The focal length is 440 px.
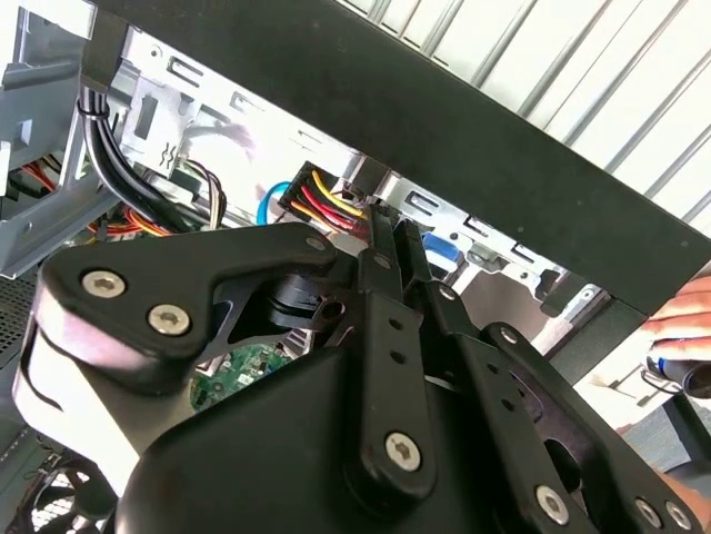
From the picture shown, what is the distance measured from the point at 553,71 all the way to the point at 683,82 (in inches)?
3.54

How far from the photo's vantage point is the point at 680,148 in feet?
1.03

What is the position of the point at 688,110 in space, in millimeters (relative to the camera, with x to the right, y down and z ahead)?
(233, -107, 303)

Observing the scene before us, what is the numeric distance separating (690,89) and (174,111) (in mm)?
339

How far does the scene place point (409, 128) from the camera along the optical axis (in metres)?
0.14

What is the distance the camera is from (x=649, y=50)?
0.29 m

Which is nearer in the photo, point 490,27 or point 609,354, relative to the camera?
point 609,354

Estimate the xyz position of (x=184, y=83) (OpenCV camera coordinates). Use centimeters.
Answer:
(-5.6, -5.9, 14.3)

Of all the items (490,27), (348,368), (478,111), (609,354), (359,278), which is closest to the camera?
(348,368)

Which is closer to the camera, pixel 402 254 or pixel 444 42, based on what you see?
pixel 402 254

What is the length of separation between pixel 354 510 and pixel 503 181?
12.0cm

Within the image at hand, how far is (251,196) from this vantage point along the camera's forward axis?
344 mm

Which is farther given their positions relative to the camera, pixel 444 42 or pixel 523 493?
pixel 444 42

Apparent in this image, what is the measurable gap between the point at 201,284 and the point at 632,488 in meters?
0.09

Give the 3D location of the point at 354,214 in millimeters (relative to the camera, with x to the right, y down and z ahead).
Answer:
(0, -21, 184)

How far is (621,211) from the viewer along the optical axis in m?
0.15

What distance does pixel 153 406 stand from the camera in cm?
6.9

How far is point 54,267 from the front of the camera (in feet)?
0.23

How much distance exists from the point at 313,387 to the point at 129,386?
1.17 inches

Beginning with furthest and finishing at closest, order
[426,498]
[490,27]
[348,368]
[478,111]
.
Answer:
[490,27] > [478,111] > [348,368] > [426,498]

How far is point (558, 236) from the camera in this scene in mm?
159

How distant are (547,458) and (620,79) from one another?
0.31 m

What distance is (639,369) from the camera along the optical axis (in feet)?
1.34
